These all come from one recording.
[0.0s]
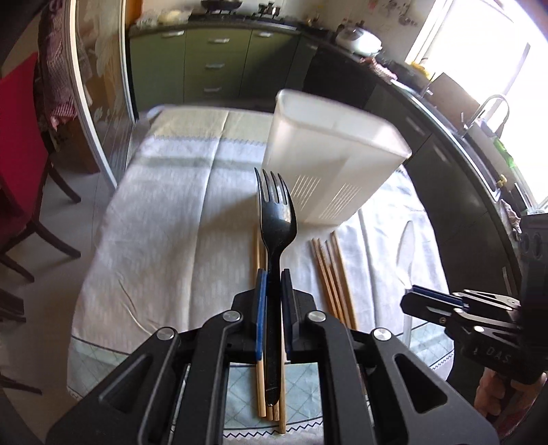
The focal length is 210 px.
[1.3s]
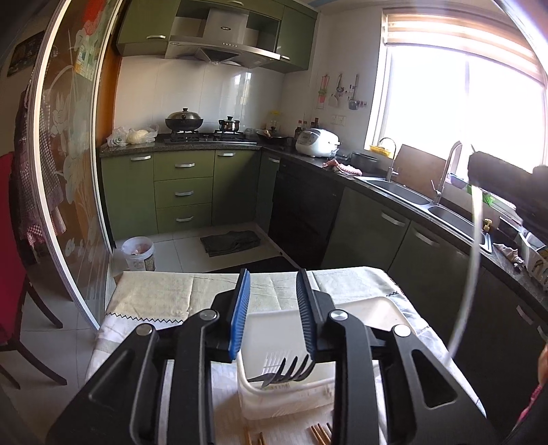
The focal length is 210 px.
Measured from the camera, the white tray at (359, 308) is 16 cm away.
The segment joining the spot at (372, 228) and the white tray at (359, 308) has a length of 86 cm.
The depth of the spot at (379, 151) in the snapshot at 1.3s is 135 cm.
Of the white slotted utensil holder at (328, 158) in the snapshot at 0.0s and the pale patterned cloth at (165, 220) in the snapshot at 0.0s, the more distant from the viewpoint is the pale patterned cloth.
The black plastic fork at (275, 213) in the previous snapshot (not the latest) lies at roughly 13 cm from the camera.
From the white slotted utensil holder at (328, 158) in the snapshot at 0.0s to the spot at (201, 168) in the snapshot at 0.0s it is 21 cm.
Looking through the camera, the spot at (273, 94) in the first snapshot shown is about 165 cm away.
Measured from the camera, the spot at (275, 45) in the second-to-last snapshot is 119 cm away.
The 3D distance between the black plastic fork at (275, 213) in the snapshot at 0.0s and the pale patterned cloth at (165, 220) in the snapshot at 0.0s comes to 19 cm.
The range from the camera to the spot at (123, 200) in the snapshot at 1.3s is 126 cm.
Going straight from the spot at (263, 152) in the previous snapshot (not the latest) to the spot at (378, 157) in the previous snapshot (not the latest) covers 22 cm.
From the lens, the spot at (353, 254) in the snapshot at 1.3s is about 105 cm away.
